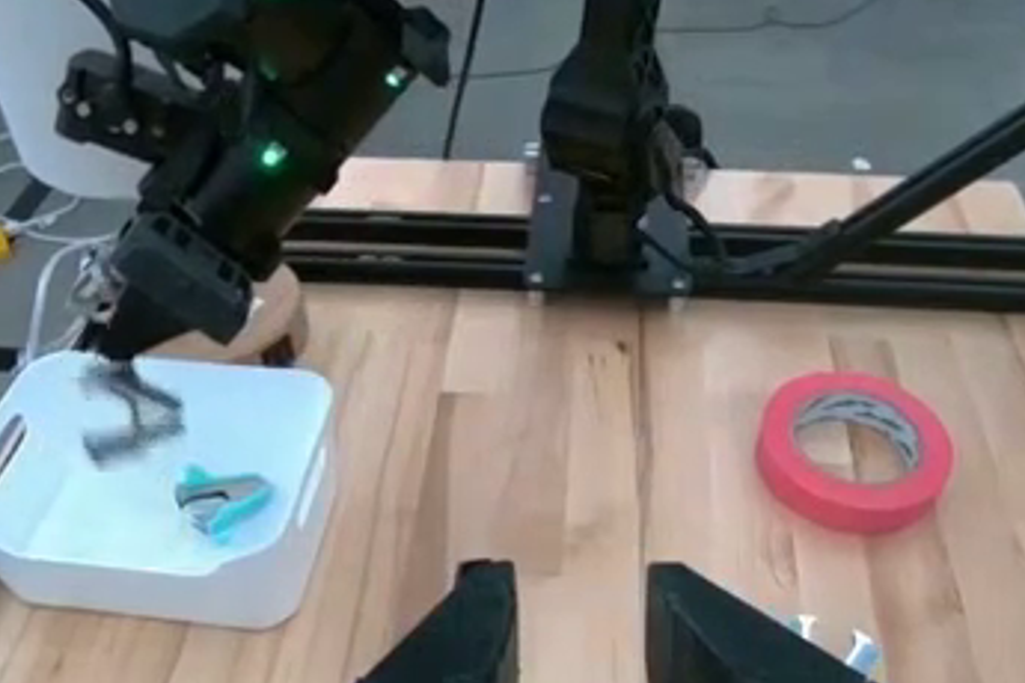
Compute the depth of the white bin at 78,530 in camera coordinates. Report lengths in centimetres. 58.6 centimetres or so.
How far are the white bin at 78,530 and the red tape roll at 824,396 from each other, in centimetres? They're about 48.4 centimetres apart.
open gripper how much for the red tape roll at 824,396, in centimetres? Somewhere near 11.5 centimetres.
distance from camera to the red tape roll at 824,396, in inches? Its depth is about 25.2 inches.
